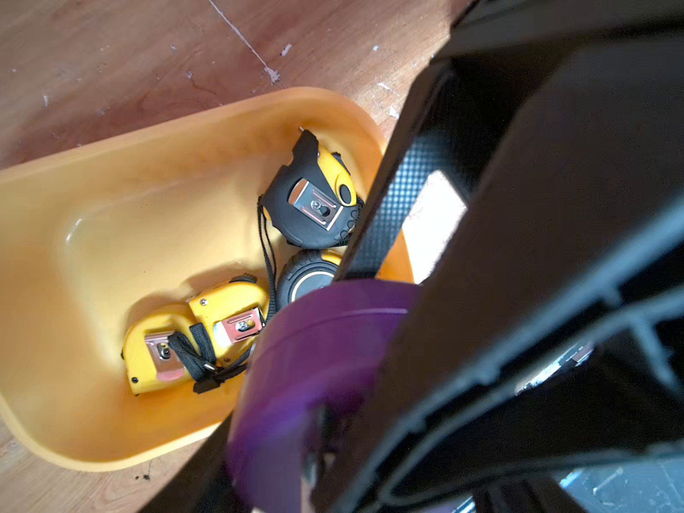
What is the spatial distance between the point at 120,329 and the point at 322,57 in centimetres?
24.8

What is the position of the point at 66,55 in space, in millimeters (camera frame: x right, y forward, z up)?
(-187, 203, 128)

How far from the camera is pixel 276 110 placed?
0.166 meters

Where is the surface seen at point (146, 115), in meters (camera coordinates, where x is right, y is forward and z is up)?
(-0.140, 0.213, 0.095)

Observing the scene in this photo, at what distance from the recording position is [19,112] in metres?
0.205

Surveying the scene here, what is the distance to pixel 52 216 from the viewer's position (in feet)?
0.680

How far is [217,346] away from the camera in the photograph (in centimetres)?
21.4

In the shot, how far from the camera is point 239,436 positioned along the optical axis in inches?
2.49

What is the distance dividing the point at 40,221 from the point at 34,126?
0.206 ft

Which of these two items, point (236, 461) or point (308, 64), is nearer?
point (236, 461)

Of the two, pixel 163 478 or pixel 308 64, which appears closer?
pixel 308 64

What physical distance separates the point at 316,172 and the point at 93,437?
0.203m

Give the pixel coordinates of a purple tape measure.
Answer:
(323, 346)

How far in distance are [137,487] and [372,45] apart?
0.388m

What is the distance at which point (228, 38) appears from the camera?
211 millimetres

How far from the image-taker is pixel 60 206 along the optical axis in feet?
0.676

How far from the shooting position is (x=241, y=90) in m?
0.216

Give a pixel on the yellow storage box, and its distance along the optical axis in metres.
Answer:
(124, 138), 0.153 metres
